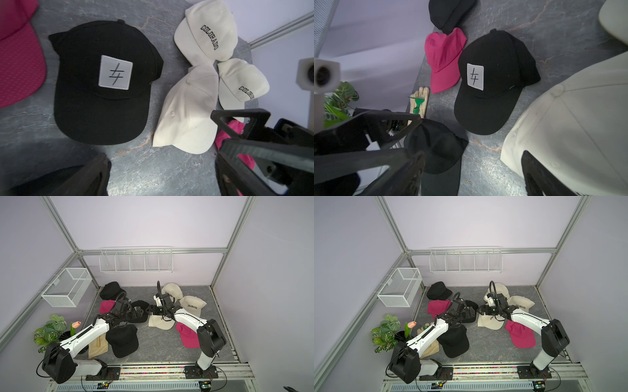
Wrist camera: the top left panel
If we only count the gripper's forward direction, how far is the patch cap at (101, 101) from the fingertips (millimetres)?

119 mm

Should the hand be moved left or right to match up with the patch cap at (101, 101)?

left

